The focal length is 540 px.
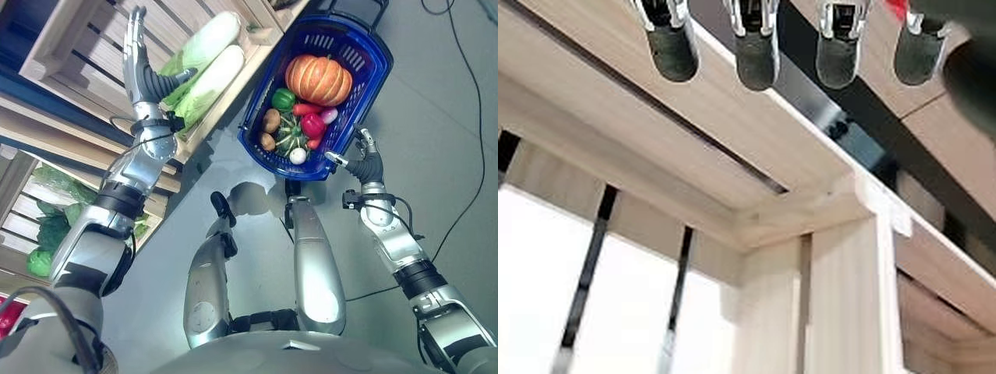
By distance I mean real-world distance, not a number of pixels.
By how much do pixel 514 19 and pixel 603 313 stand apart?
0.20 m

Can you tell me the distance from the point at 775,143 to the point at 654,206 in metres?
0.12

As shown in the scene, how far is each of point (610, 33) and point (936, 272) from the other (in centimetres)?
41.0

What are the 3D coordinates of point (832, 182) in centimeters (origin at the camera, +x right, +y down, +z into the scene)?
(7.0, -0.3, 43.6)

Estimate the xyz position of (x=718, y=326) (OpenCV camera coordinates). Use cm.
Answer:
(-2.3, 12.0, 46.2)

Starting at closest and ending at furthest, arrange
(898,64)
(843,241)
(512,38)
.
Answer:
(898,64), (512,38), (843,241)

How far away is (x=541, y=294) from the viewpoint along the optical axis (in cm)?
36.3

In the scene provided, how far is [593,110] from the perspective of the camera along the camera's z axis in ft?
1.29

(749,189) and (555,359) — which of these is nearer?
(555,359)

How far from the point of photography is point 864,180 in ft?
1.41

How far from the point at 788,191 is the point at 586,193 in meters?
0.16

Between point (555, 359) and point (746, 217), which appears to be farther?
point (746, 217)

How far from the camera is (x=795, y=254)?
18.54 inches

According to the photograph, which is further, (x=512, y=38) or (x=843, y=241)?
(x=843, y=241)

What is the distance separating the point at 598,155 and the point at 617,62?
90 millimetres

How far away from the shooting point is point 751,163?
42.7cm

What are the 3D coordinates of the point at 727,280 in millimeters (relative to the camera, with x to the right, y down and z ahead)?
(-17, 84, 485)

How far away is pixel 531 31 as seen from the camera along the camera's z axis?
341 millimetres

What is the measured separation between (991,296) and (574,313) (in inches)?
18.48

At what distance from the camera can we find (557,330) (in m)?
0.36

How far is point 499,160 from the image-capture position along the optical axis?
37.3 centimetres

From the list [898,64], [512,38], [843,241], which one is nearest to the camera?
[898,64]

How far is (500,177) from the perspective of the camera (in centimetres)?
36.8
